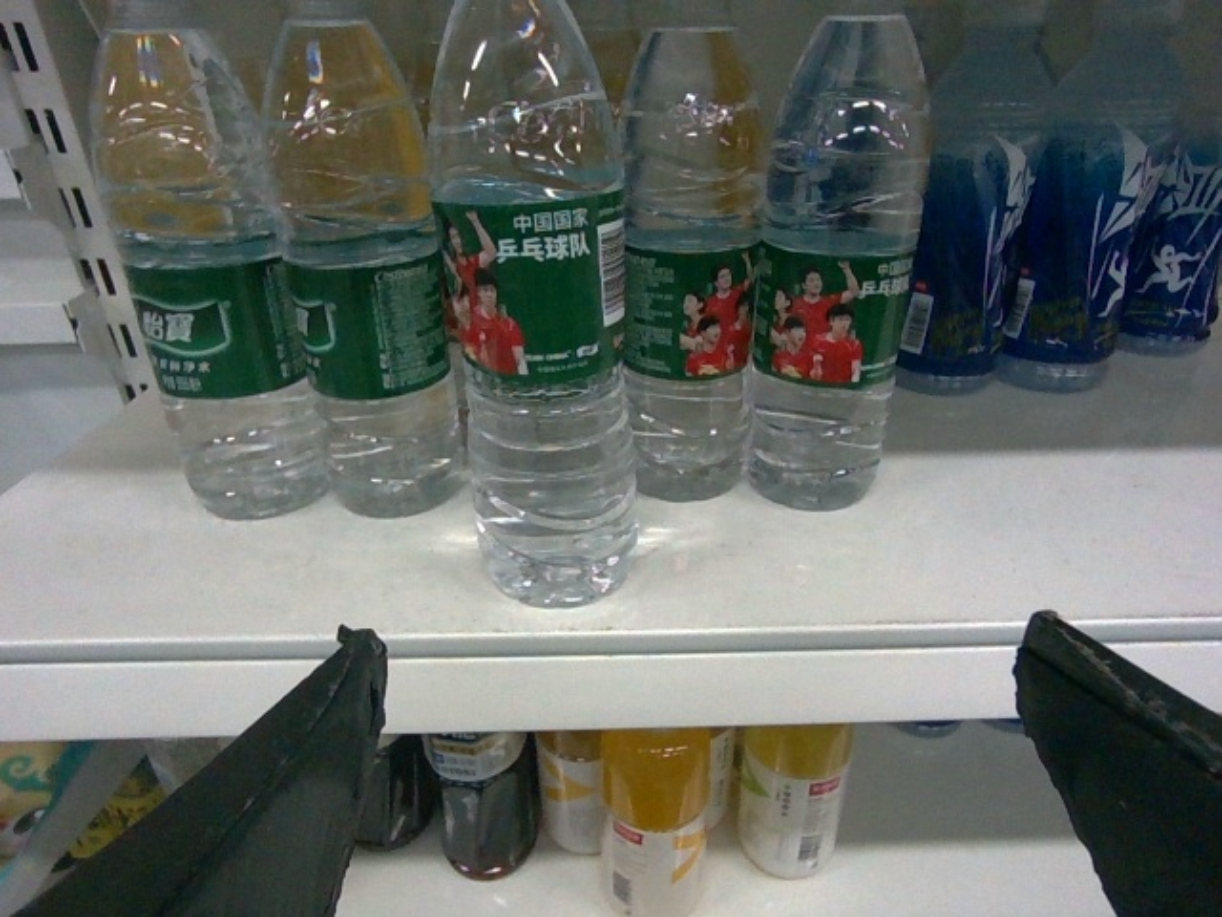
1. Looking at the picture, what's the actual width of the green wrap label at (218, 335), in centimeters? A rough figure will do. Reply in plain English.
Roughly 6 cm.
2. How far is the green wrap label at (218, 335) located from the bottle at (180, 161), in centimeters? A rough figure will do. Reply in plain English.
Just about 6 cm.
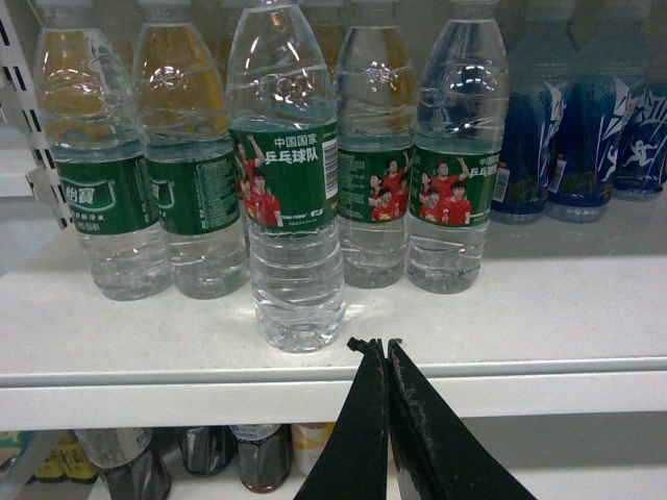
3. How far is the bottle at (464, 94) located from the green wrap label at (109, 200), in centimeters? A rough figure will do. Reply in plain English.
Just about 25 cm.
